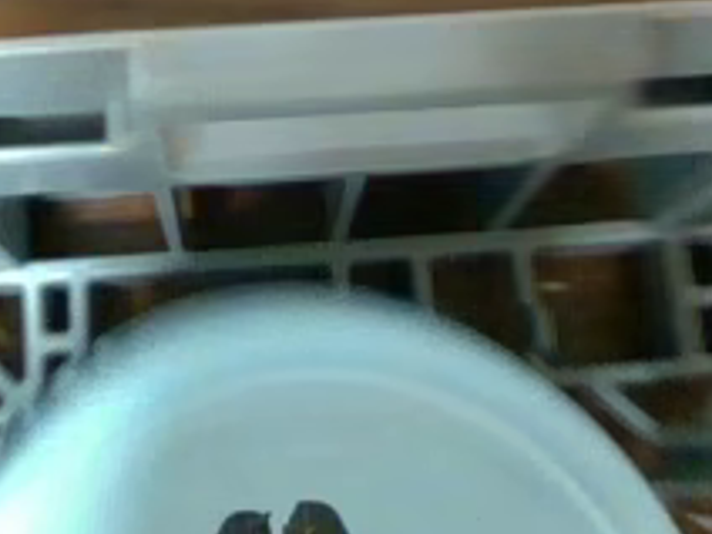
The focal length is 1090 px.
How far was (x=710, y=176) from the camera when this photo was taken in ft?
0.608

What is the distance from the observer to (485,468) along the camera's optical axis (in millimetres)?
134

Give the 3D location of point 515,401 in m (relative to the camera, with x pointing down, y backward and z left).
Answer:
(0.016, -0.137, -0.019)

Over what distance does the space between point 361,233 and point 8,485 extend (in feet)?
0.367

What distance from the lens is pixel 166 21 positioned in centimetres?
23.9

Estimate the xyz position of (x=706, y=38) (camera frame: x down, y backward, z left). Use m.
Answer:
(-0.029, -0.141, -0.044)

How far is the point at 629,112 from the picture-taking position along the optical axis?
0.152 meters

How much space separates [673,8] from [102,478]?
0.299 ft

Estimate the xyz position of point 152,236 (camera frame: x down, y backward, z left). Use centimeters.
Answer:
(-0.6, -22.0, 4.2)

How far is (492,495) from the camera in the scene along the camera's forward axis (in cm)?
13.3

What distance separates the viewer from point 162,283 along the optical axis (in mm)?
214

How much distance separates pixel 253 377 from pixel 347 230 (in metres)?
0.091

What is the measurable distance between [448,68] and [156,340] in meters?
0.049

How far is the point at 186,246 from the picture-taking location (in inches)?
8.53

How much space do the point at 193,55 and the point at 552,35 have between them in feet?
0.147

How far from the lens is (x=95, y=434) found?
0.422 ft

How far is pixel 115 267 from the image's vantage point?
209mm
